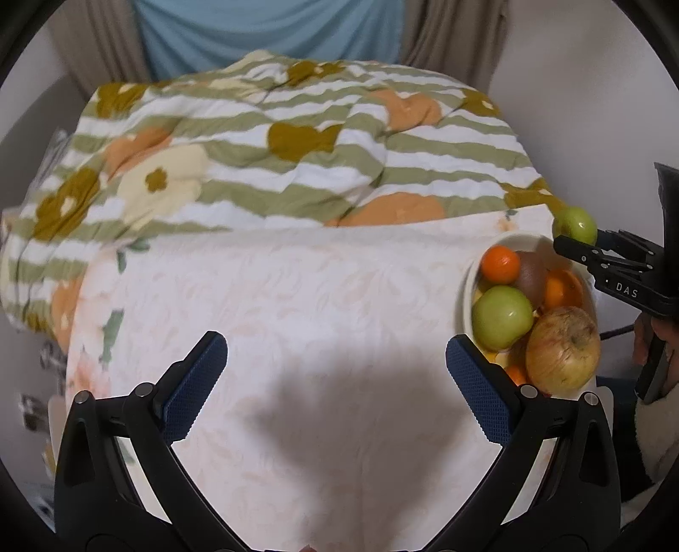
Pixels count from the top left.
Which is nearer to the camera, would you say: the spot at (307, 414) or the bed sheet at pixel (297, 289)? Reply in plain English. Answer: In this photo, of the spot at (307, 414) and the bed sheet at pixel (297, 289), the one closer to the camera is the spot at (307, 414).
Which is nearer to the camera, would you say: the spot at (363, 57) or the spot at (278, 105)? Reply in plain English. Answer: In this photo, of the spot at (363, 57) and the spot at (278, 105), the one closer to the camera is the spot at (278, 105).
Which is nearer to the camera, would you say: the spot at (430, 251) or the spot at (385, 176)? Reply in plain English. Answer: In this photo, of the spot at (430, 251) and the spot at (385, 176), the one closer to the camera is the spot at (430, 251).
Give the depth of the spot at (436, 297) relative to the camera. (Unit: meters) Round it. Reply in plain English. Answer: By my estimate, the spot at (436, 297) is 0.23m from the camera.
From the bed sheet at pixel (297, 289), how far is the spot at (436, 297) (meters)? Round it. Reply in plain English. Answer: The estimated distance from the spot at (436, 297) to the bed sheet at pixel (297, 289) is 0.13m.
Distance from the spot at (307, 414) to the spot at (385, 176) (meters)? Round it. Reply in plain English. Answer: A string stretched from the spot at (385, 176) to the spot at (307, 414) would measure 0.51m.
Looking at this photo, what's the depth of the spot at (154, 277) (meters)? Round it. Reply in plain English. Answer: From the viewpoint of this photo, the spot at (154, 277) is 0.24m away.
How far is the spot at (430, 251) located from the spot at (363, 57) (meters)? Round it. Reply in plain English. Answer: The 3D distance between the spot at (430, 251) and the spot at (363, 57) comes to 1.30m.
